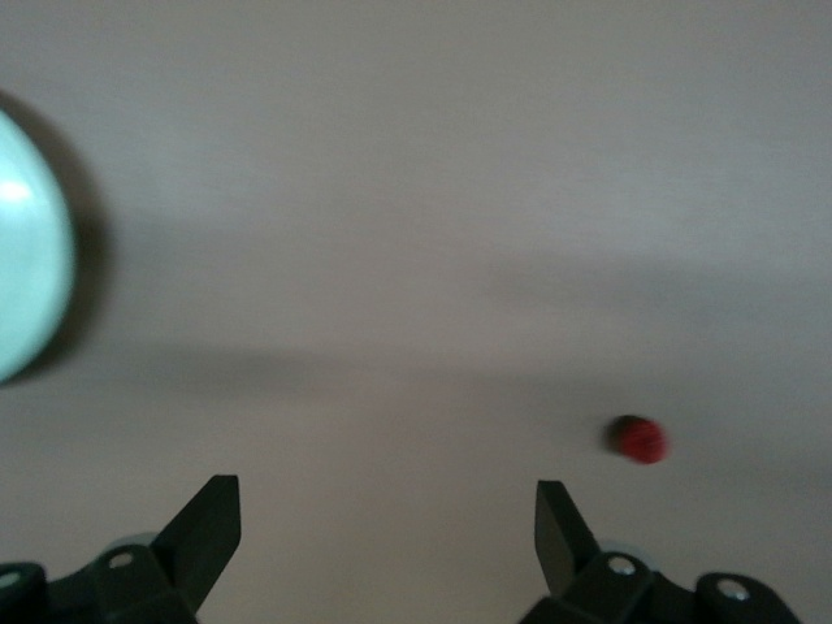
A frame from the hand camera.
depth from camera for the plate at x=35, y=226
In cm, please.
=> about 30.4 centimeters
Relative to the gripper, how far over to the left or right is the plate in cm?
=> left 22.4 centimeters
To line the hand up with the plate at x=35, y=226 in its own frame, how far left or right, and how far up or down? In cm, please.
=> left 22.4 centimeters, up 10.5 centimeters
